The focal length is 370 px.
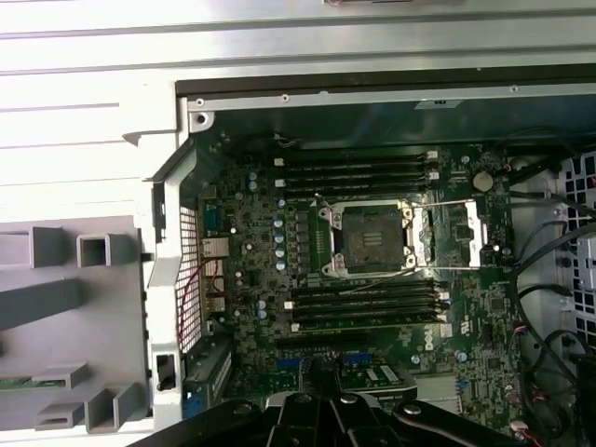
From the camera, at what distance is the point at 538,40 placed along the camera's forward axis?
39.1 centimetres

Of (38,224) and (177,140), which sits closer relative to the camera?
(177,140)

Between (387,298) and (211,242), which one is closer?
(211,242)

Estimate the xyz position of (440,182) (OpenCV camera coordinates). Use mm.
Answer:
(145, -47, 370)

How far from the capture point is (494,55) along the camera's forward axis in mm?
392

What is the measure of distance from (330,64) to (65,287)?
1.135 feet

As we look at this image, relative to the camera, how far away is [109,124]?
0.379 m

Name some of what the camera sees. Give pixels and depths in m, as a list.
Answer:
- motherboard (484, 373): 0.365 m

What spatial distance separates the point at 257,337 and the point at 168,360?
15.8cm

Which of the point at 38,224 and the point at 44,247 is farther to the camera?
the point at 38,224

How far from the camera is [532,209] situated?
38.7cm

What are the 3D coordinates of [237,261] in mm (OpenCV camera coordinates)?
(-58, 32, 363)

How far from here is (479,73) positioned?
21.8 cm

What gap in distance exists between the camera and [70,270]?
36.9cm

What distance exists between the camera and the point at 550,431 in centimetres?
35.6

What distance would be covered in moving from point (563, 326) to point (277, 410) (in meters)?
0.399

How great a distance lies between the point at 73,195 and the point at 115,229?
0.191 ft

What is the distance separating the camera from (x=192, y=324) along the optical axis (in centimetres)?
29.0
